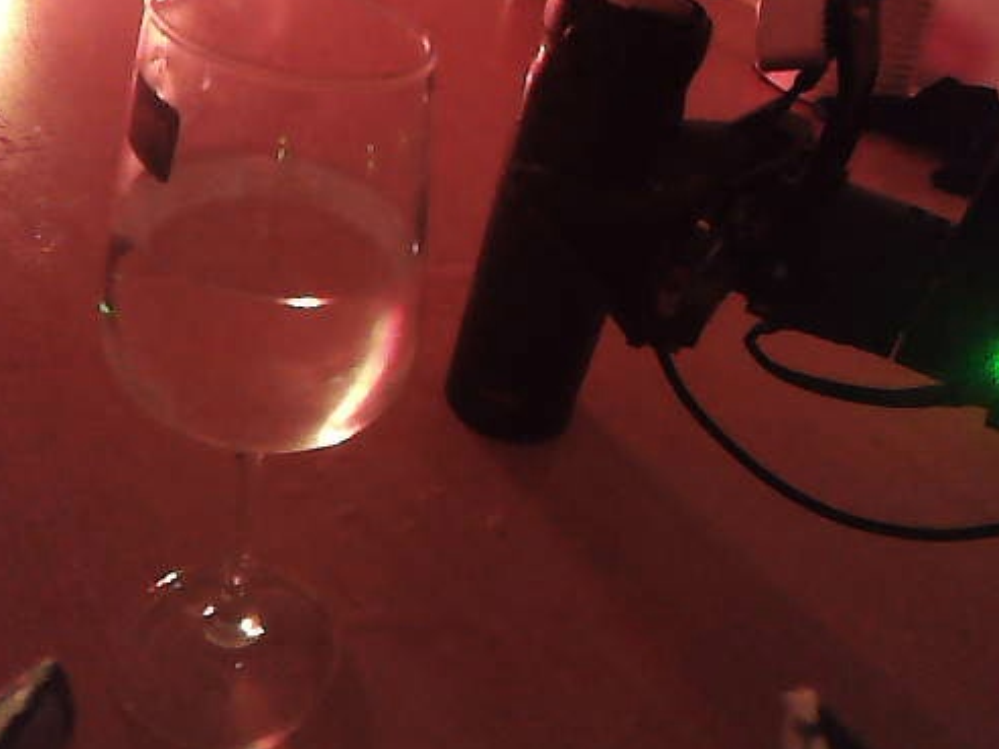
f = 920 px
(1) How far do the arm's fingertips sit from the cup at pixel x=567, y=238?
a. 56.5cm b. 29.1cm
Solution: b
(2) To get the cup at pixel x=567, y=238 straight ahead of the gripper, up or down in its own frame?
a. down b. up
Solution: a
